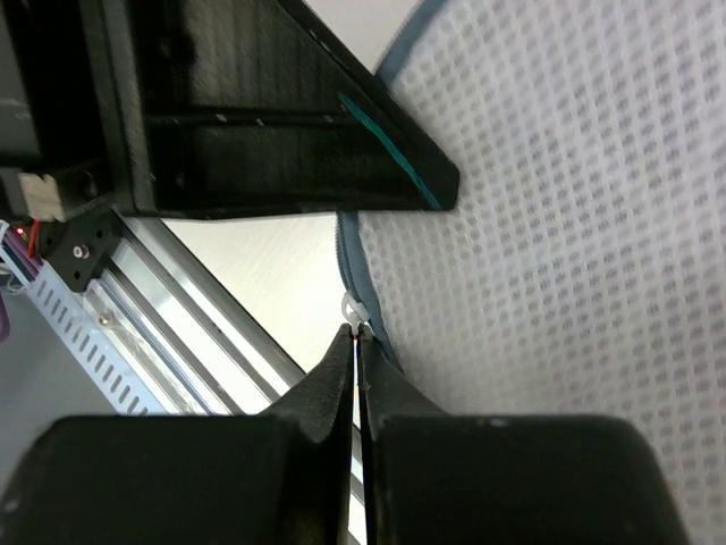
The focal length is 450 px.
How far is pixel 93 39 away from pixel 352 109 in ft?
0.19

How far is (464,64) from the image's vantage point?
0.356 feet

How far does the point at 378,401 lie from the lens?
8.6cm

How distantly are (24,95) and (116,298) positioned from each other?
27.7 centimetres

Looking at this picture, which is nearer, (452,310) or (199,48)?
(199,48)

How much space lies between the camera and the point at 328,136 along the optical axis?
4.49 inches

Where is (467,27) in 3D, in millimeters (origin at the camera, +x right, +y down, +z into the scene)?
(26, -59, 105)

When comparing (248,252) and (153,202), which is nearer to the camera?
(153,202)

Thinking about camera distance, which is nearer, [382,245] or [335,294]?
[382,245]

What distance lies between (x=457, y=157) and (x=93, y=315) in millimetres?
329

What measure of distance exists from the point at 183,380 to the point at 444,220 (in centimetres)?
25.5

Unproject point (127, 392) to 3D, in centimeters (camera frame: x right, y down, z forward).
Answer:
(-17.6, 8.9, 33.2)

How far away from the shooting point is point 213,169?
0.12m

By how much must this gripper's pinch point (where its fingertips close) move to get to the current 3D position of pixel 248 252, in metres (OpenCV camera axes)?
(-0.070, -0.034, 0.137)

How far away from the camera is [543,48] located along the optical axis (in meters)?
0.10

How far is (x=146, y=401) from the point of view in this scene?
1.064ft

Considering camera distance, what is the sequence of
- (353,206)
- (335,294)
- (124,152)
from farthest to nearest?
(335,294) → (353,206) → (124,152)

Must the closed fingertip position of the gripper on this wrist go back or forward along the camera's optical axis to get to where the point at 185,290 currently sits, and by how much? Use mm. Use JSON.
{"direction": "forward", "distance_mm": 158}

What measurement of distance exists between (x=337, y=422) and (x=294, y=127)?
0.07 metres

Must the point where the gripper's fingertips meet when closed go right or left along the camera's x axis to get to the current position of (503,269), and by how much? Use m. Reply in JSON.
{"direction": "right", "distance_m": 0.041}

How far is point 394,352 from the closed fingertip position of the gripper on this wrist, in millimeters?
17

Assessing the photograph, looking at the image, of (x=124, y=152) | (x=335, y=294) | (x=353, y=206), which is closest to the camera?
(x=124, y=152)

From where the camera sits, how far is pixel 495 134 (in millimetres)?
113

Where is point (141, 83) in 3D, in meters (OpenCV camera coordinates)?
(-0.049, -0.042, 0.097)

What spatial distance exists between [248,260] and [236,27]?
0.641 ft

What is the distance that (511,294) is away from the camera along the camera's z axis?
4.85 inches

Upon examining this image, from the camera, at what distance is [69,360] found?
35.5 centimetres
